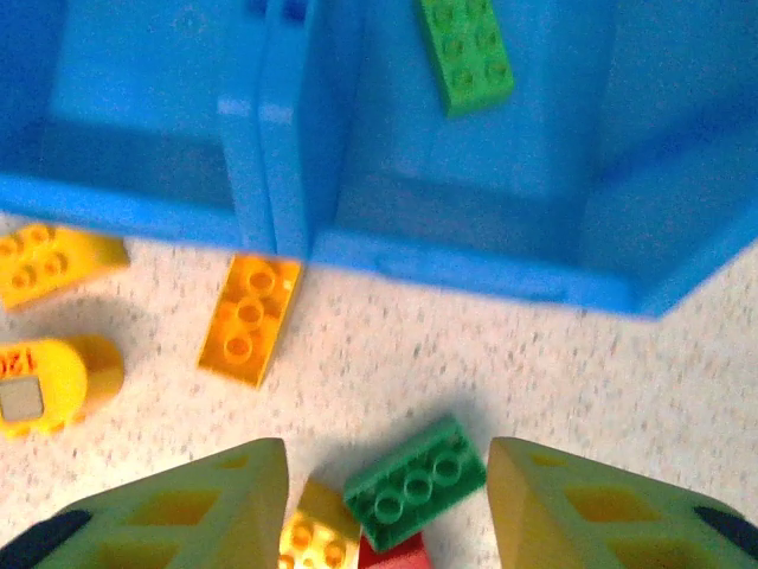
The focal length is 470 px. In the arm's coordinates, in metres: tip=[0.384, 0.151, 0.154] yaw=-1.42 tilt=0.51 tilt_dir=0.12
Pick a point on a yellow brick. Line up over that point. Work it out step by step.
Yellow brick: pixel (45, 260)
Going straight down, the gripper lands at: (380, 373)
Gap right in the picture ≈ -0.157 m
Gap up in the picture ≈ 0.056 m
Picture right, in the arm's axes = (cos(yaw), sin(yaw)) = (cos(-1.42), sin(-1.42)) = (0.150, -0.989)
Picture up, in the arm's axes = (-sin(yaw), cos(yaw)) = (0.989, 0.150)
Move = gap right × picture right + gap up × picture up = -0.157 × (0.150, -0.989) + 0.056 × (0.989, 0.150) = (0.032, 0.164) m
Target = tip + move = (0.384, 0.151) + (0.032, 0.164) = (0.416, 0.315) m
Length of the move = √(0.032² + 0.164²) = 0.167 m
Lined up before moving (within 0.02 m)? 0.167 ≥ 0.02, so no
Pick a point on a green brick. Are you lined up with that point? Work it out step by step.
Green brick: pixel (417, 483)
Going straight down, the gripper lands at: (380, 373)
Gap right in the picture ≈ 0.017 m
Gap up in the picture ≈ -0.050 m
Picture right, in the arm's axes = (cos(yaw), sin(yaw)) = (cos(-1.42), sin(-1.42)) = (0.150, -0.989)
Picture up, in the arm's axes = (-sin(yaw), cos(yaw)) = (0.989, 0.150)
Move = gap right × picture right + gap up × picture up = 0.017 × (0.150, -0.989) + (-0.050) × (0.989, 0.150) = (-0.047, -0.024) m
Target = tip + move = (0.384, 0.151) + (-0.047, -0.024) = (0.337, 0.127) m
Length of the move = √((-0.047)² + (-0.024)²) = 0.053 m
Lined up (within 0.02 m)? 0.053 ≥ 0.02, so no
